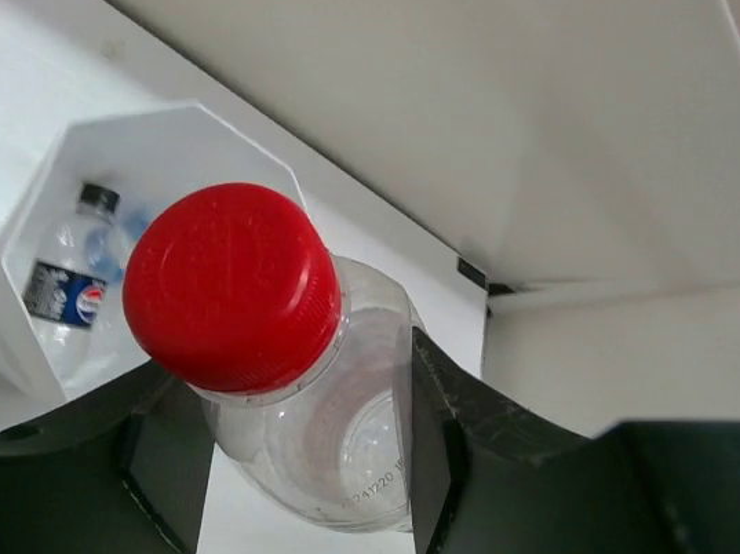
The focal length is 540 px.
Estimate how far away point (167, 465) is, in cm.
9.2
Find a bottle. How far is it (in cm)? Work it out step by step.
Location: (62, 295)
Endpoints: (33, 268), (103, 289)
Span in the image = sqrt((103 - 33)^2 + (289 - 268)^2) = 73 px
Actual span: about 5.6 cm
Depth = focal length * actual span / span in the image = 540 * 5.6 / 73 = 41.4 cm
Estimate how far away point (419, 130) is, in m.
0.74
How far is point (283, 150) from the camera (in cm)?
79.0
